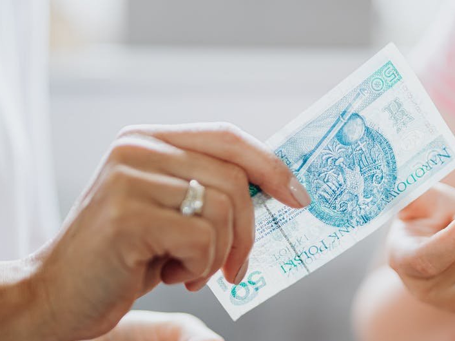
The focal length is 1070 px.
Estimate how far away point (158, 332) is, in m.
0.528
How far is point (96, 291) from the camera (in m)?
0.407
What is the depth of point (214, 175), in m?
0.413
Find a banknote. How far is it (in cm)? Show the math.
Location: (345, 174)
Endpoints: (229, 314), (421, 86)
Size in the image = √((421 − 229)² + (314 − 86)²) = 298 px
Real size ≈ 13.8 cm
Distance from the camera = focal length × real size / size in the image = 1070 × 13.8 / 298 = 49.6 cm
